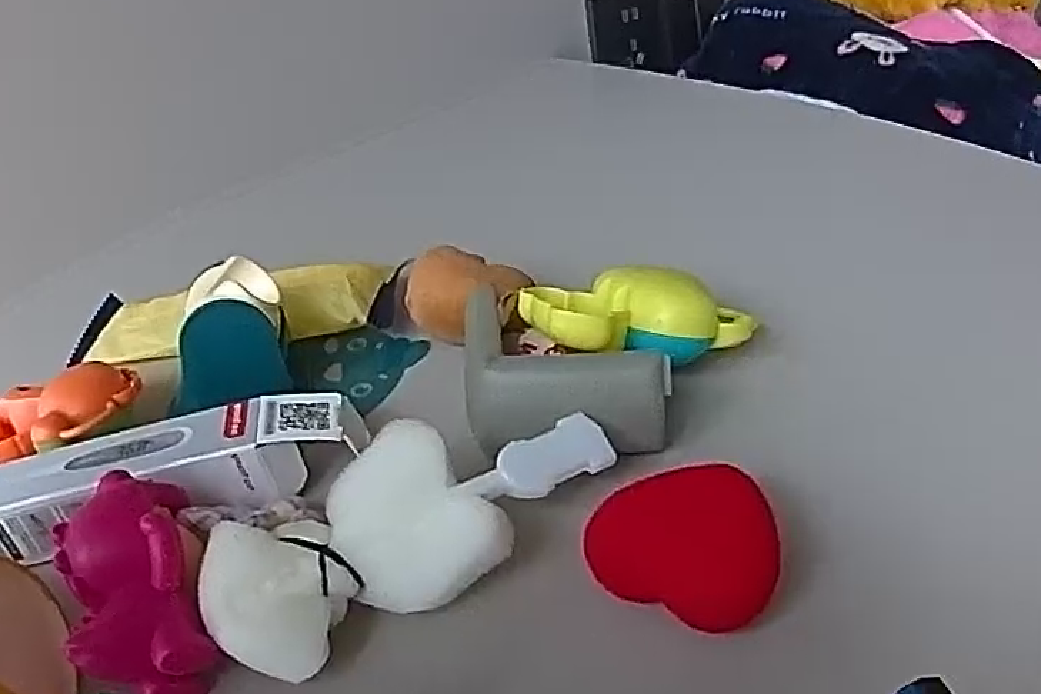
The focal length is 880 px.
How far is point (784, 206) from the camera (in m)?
0.375
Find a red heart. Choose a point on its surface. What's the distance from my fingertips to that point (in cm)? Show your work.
Where the fingertips would meet: at (524, 692), depth: about 12.9 cm
Red heart: at (690, 541), depth: about 20.2 cm
Forward = object depth - fingertip depth = 20.2 - 12.9 = 7.3 cm
Right of the fingertips: about 3.9 cm
Down from the fingertips: about -1.5 cm
Total distance = sqrt(forward^2 + right^2 + down^2) = sqrt(7.3^2 + 3.9^2 + (-1.5)^2) = 8.4 cm
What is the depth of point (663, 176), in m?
0.415
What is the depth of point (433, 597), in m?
0.210
